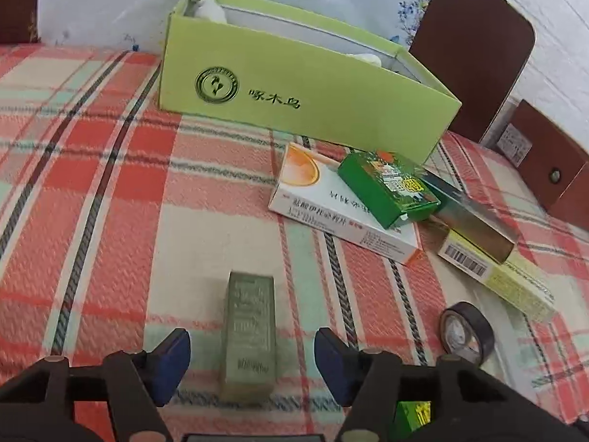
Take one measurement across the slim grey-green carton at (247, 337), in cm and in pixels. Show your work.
Actual span ≈ 2.2 cm
Endpoints: (223, 336), (276, 339)
Apparent span = √((276 - 223)² + (339 - 336)²) = 53 px
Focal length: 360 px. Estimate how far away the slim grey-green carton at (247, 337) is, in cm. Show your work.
Depth = focal length · actual span / apparent span = 360 · 2.2 / 53 = 14.9 cm
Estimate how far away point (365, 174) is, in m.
0.242
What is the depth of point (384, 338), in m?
0.201
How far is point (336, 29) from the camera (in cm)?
37.1
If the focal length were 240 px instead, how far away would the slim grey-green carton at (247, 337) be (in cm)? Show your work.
Depth = focal length · actual span / apparent span = 240 · 2.2 / 53 = 10.0 cm
